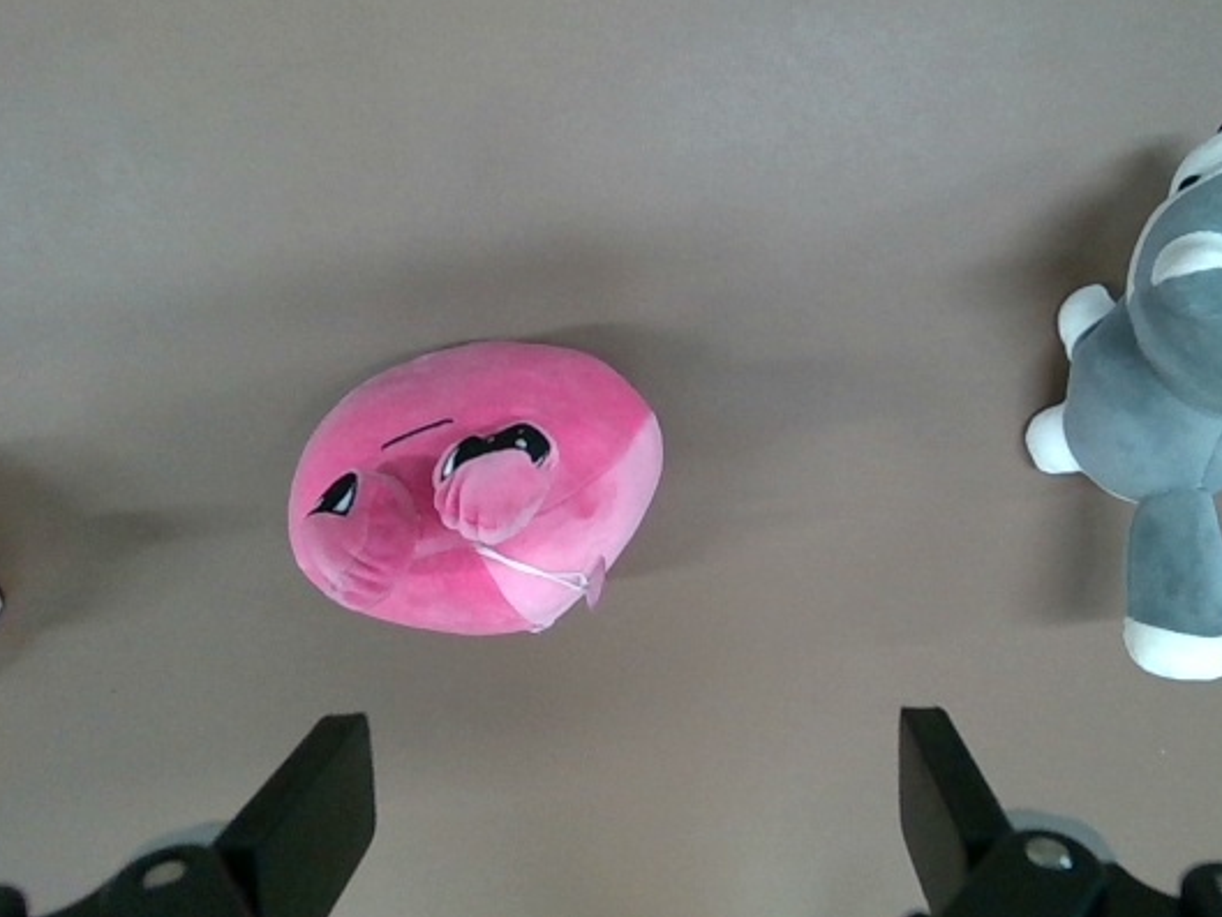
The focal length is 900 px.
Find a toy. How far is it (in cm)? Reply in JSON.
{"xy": [472, 488], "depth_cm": 33.9}
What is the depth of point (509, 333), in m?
0.52
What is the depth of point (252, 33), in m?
0.47
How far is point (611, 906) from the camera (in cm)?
61.6
